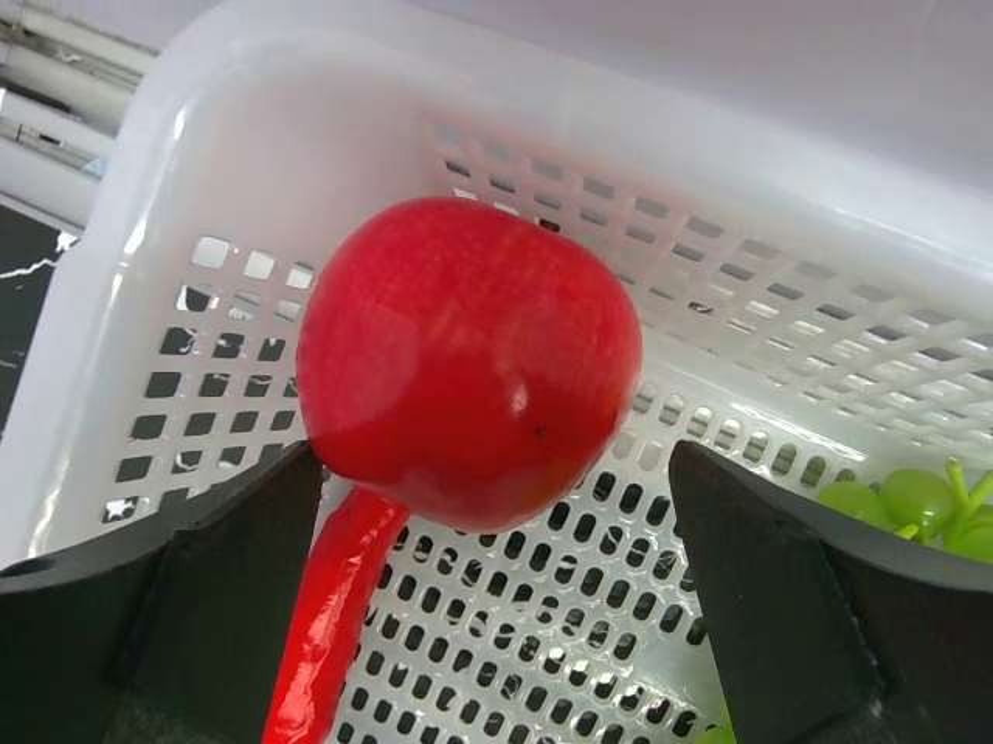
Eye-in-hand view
lateral correction for the white basket near <809, 275>: Right.
sideways move to the red chili near <349, 551>: Left by 4 cm.
